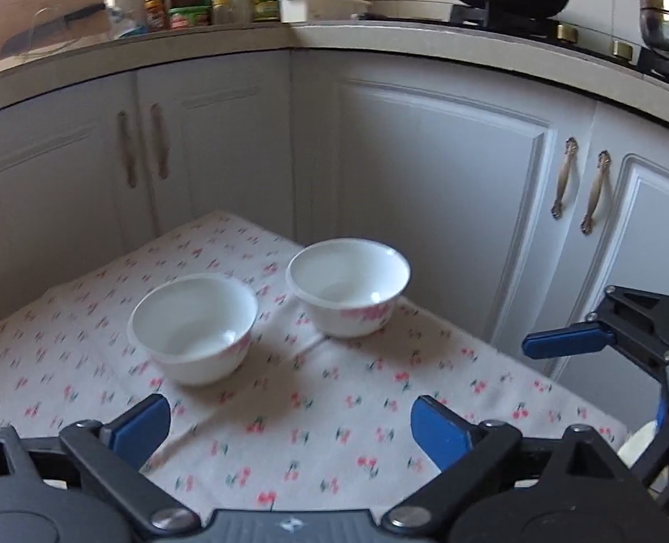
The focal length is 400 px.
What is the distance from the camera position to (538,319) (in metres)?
0.696

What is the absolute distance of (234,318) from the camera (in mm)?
356

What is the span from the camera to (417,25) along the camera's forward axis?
564 millimetres

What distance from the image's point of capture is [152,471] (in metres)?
0.241

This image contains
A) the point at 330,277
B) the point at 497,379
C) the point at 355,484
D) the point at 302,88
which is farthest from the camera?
the point at 302,88

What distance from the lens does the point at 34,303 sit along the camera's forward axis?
38.7cm

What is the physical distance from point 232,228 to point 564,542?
533mm

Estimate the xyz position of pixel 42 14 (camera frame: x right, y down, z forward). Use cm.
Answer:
(-66.8, -64.8, 62.7)

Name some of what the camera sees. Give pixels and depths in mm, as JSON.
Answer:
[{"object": "cherry-print tablecloth", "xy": [296, 427], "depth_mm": 286}]

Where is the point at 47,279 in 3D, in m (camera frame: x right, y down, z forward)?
(-0.492, 0.004, 0.569)

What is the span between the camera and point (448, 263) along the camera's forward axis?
0.805 metres

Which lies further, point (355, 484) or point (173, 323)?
point (173, 323)

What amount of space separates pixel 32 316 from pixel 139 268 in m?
0.149

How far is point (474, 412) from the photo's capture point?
0.298 metres

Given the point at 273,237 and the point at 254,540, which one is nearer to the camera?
the point at 254,540

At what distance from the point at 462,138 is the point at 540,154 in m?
0.145

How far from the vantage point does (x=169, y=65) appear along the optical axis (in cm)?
60.1

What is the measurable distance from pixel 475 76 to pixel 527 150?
14.8 cm
